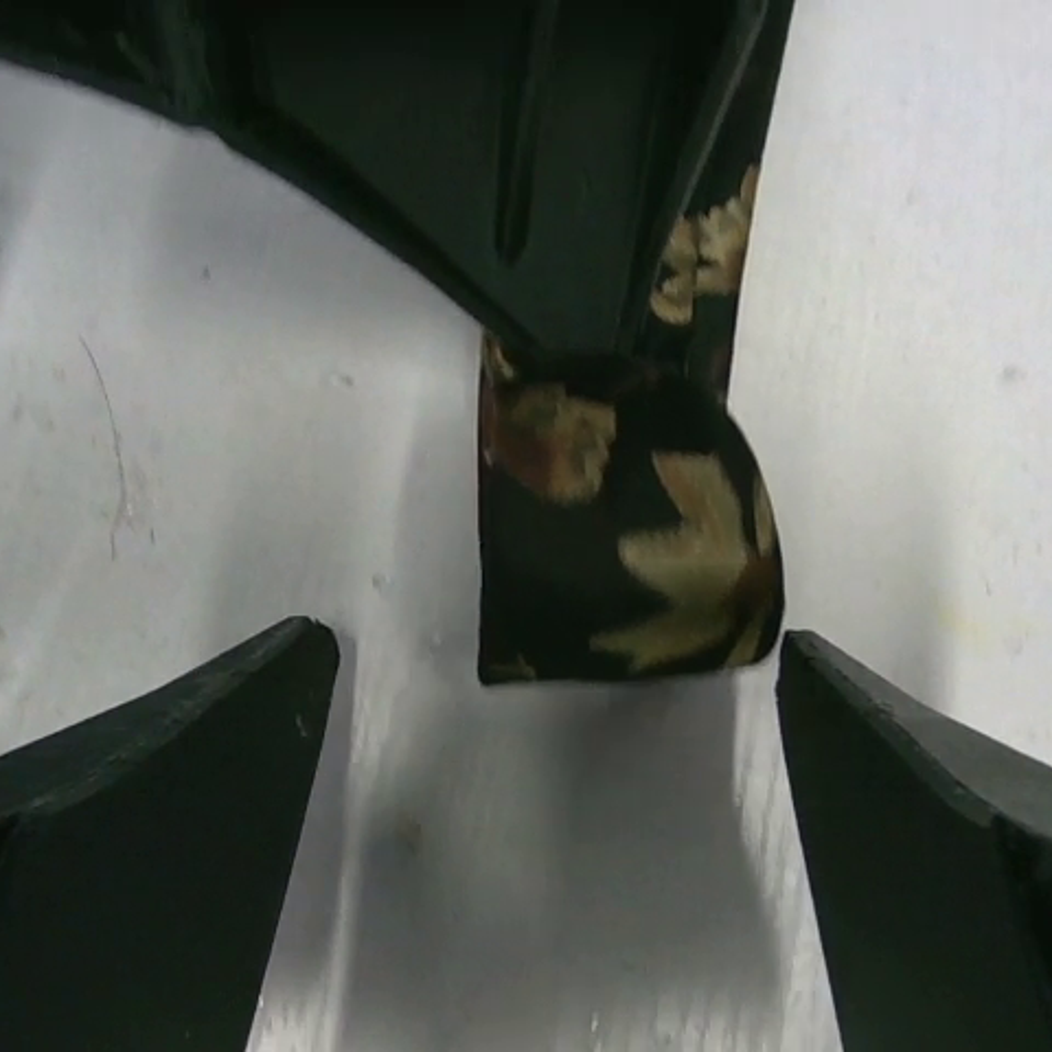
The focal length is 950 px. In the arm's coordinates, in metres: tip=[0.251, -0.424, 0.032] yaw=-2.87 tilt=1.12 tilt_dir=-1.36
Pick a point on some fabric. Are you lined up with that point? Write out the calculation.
Fabric: at (630, 542)
Spot straight below the gripper: (549, 645)
Error right in the picture ≈ 0.008 m
Error up in the picture ≈ 0.010 m
Picture right, in the arm's axes = (cos(yaw), sin(yaw)) = (cos(-2.87), sin(-2.87)) = (-0.963, -0.268)
Picture up, in the arm's axes = (-sin(yaw), cos(yaw)) = (0.268, -0.963)
Move = error right × picture right + error up × picture up = 0.008 × (-0.963, -0.268) + 0.010 × (0.268, -0.963) = (-0.005, -0.012) m
Target = tip + move = (0.251, -0.424) + (-0.005, -0.012) = (0.246, -0.436) m
Distance to move = √((-0.005)² + (-0.012)²) = 0.013 m
Lined up (within 0.02 m)? 0.013 < 0.02, so yes
